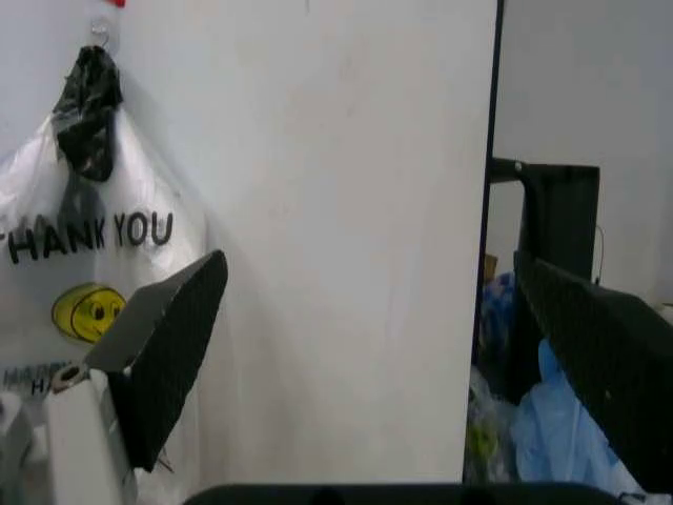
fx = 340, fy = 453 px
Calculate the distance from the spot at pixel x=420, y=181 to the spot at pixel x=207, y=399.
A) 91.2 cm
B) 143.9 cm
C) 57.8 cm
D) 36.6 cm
D
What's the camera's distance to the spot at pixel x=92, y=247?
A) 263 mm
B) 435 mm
B
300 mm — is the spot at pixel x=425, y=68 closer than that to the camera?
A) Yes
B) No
B
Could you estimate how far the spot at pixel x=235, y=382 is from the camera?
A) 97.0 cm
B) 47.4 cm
B
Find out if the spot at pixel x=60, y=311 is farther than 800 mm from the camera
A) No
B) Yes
A
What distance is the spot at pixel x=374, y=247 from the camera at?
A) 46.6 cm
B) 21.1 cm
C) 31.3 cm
A
